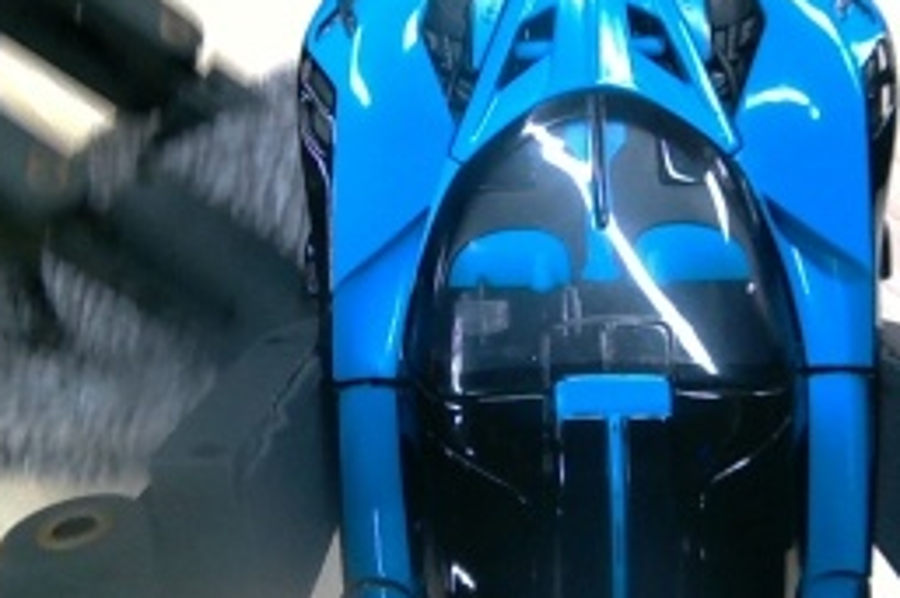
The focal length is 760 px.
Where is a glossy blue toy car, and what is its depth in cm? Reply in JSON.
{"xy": [600, 89], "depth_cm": 7.5}
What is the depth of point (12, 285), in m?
0.122
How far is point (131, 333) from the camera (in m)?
0.118
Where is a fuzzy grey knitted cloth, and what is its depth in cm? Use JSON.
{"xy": [33, 382], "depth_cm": 12.0}
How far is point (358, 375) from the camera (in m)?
0.075
